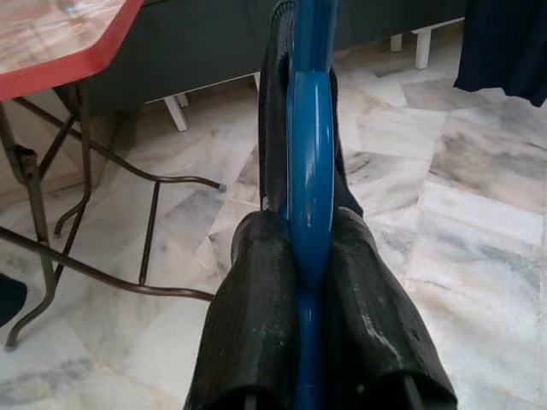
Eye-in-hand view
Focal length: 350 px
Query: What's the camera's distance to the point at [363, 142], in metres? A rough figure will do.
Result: 1.23 metres
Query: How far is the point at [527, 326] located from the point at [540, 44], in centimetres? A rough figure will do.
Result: 75 centimetres
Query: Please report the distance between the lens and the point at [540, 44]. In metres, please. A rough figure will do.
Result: 0.92 metres
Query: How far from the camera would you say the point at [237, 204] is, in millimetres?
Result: 1119 millimetres
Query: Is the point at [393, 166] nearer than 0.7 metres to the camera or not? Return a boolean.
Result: false
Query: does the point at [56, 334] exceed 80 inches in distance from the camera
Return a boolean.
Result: false
